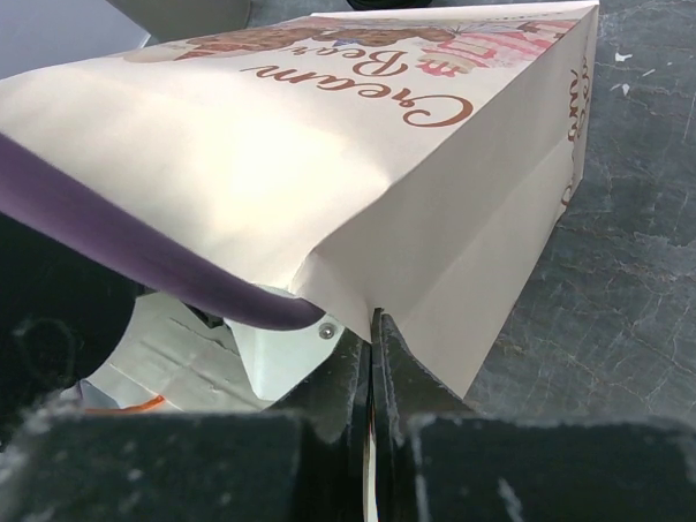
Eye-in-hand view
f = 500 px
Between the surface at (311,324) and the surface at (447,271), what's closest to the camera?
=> The surface at (311,324) is the nearer one.
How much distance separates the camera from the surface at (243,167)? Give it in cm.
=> Estimated at 14.2 cm.
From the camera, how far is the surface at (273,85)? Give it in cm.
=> Estimated at 17.0 cm.
